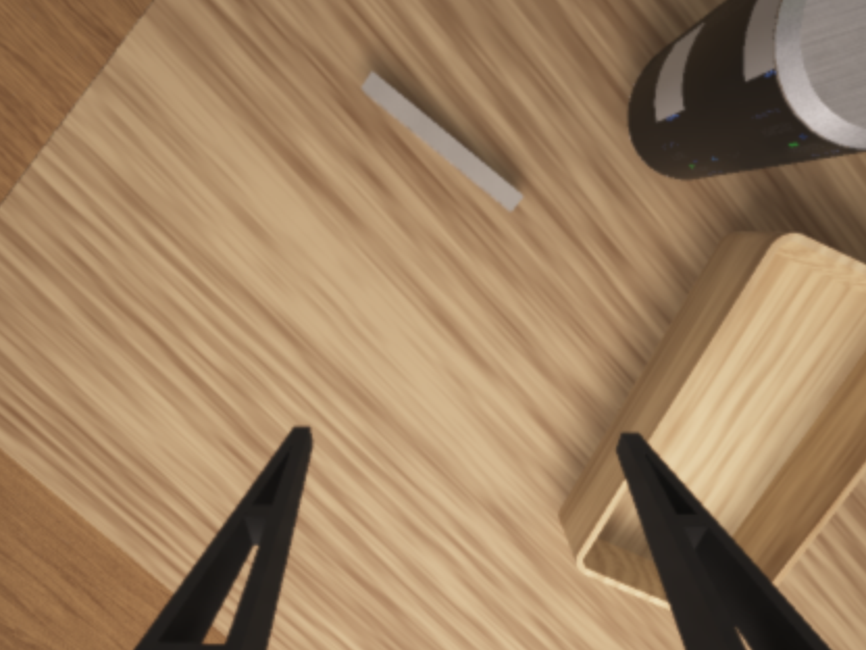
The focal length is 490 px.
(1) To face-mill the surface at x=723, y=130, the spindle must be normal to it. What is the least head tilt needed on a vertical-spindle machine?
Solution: 90 deg.
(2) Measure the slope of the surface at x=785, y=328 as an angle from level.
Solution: 0 deg.
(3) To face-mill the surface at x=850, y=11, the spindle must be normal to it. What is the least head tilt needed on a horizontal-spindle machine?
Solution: 90 deg.
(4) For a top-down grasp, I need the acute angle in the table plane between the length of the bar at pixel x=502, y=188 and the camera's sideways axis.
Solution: 38 deg.
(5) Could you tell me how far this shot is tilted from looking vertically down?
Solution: 12 deg.
